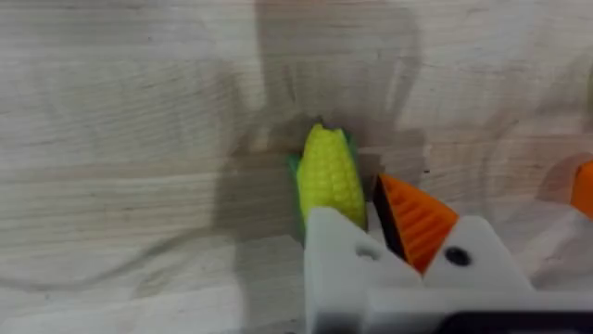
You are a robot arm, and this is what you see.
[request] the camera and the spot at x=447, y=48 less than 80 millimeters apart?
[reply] No
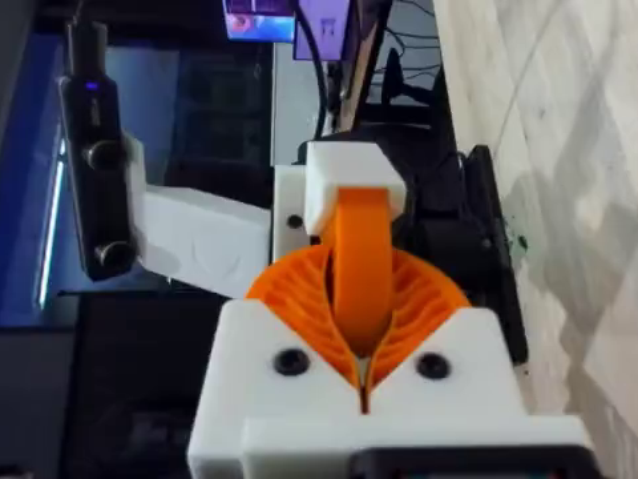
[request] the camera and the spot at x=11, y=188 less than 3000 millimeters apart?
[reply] Yes
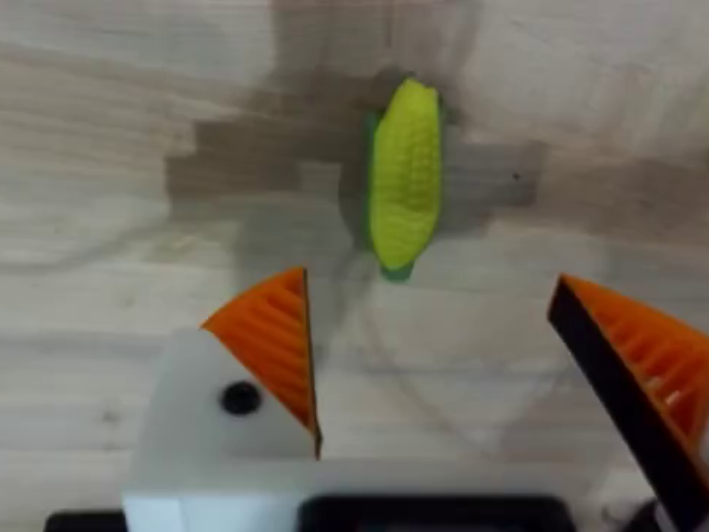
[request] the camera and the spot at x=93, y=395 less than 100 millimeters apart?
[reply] No
